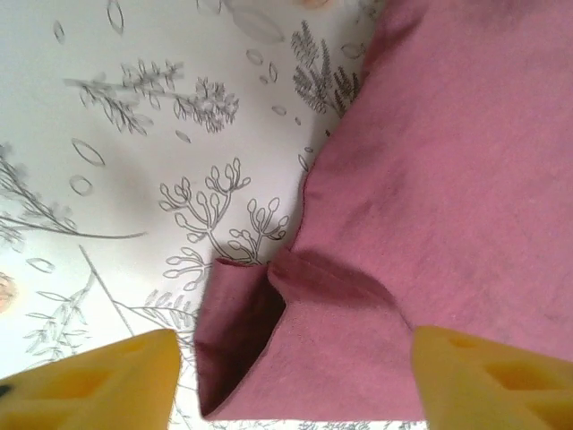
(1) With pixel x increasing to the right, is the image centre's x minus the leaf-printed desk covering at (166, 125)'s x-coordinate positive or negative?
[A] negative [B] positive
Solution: B
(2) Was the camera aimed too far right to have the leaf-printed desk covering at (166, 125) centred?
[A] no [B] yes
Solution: B
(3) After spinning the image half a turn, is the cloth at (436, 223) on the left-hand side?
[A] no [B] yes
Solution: B
